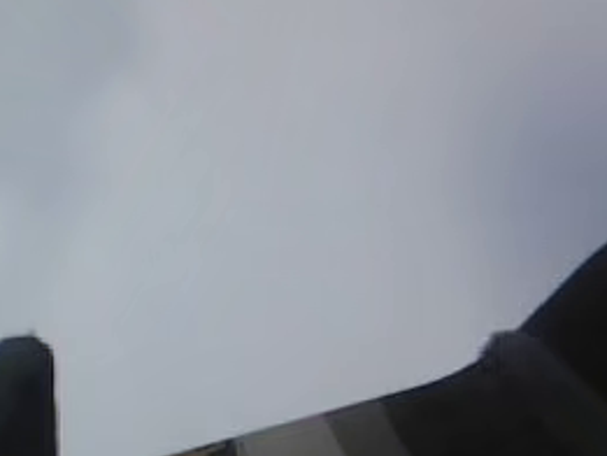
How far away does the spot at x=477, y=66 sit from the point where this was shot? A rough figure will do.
roughly 10 inches
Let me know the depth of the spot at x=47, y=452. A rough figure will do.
roughly 5 inches
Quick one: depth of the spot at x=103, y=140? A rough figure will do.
roughly 9 inches
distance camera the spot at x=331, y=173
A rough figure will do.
roughly 10 inches
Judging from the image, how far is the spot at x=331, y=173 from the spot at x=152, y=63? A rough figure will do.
roughly 2 inches
